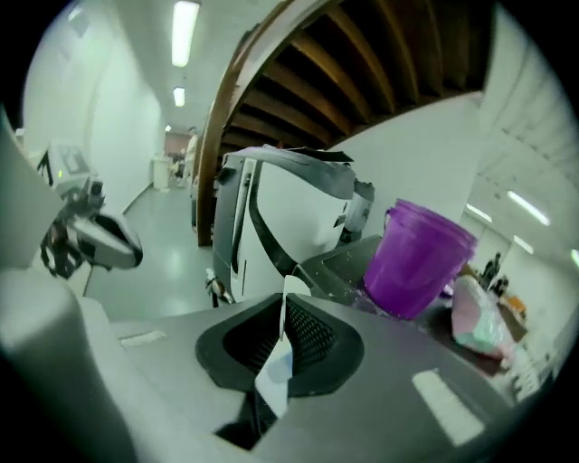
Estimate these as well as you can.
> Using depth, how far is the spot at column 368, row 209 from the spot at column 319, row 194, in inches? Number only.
35.6
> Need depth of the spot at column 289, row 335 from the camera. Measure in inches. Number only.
3.5
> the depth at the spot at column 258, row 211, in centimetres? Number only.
52.1
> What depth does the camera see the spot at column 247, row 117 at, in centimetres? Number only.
107.1
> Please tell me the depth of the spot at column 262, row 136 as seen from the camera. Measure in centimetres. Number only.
137.0
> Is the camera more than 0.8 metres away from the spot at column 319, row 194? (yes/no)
No.
